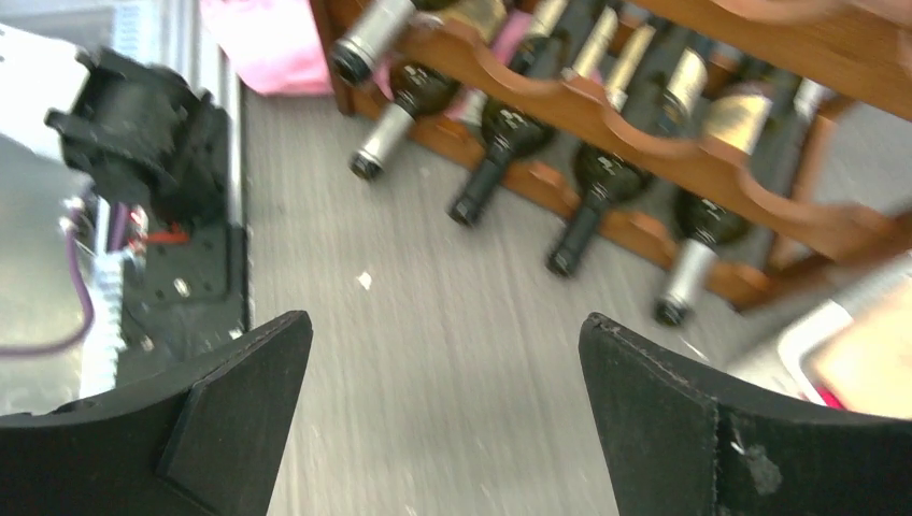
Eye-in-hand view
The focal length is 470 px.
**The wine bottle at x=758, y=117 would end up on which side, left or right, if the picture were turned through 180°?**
left

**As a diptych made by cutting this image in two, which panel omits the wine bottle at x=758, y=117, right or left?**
left

